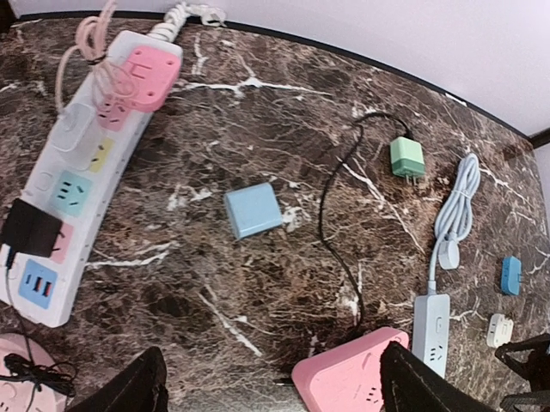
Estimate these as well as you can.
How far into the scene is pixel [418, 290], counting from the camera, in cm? Somewhere near 32.9 centimeters.
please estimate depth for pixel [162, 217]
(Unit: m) 0.263 meters or so.
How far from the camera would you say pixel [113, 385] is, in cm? Depth: 6.3 centimeters.
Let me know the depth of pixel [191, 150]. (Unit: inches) Its depth is about 11.2 inches.
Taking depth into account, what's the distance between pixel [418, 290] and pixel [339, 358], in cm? I'd say 15.7 centimeters.
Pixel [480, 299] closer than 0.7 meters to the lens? yes
